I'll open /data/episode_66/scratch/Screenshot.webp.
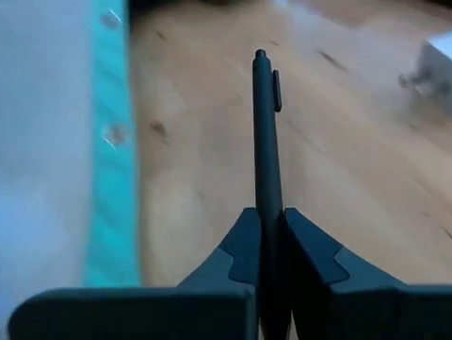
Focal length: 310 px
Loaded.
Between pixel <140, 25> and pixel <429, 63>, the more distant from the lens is pixel <140, 25>.
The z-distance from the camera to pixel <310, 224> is 0.089m.
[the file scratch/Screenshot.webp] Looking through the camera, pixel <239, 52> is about 0.228m away.
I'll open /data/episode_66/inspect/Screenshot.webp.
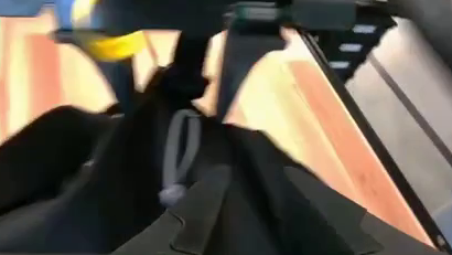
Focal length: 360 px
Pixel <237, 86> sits 0.206m from the camera.
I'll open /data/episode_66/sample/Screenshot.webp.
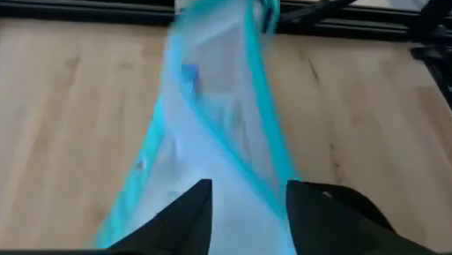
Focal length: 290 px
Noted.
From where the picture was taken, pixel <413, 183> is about 0.371m away.
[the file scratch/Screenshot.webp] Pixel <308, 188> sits 0.134m from the camera.
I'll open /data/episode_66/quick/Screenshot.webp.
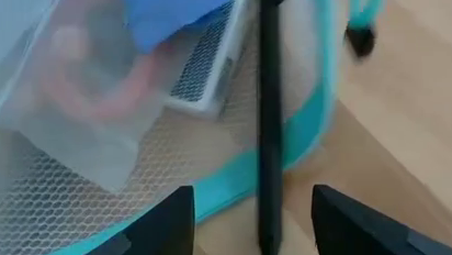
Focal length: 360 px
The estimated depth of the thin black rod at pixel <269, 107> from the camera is 0.140m.
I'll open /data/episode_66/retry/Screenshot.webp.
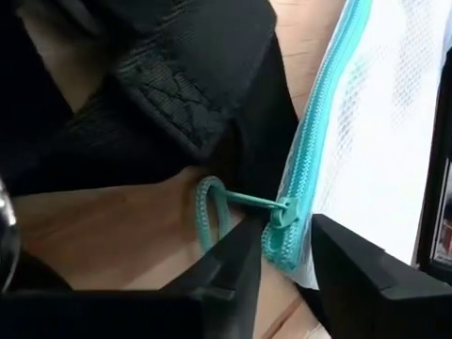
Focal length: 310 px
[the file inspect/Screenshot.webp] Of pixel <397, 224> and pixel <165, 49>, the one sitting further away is pixel <165, 49>.
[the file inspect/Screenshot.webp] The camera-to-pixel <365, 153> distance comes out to 0.403m.
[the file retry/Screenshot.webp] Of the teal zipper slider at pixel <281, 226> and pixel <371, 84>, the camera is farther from pixel <371, 84>.
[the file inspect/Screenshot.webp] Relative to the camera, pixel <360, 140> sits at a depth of 0.415m.
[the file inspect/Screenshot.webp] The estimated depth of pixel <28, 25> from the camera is 0.380m.
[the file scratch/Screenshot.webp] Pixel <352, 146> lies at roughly 0.142m from the camera.
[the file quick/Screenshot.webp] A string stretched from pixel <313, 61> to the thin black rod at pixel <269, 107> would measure 0.027m.
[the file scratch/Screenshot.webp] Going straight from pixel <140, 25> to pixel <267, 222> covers 0.292m.
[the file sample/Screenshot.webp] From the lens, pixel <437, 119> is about 0.439m away.
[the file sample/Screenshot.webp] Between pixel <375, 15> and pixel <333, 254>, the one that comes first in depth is pixel <333, 254>.
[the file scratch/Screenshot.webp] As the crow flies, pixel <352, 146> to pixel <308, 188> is 0.031m.
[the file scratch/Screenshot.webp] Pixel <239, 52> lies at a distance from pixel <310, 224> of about 0.174m.
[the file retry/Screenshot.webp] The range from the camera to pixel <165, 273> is 0.101m.
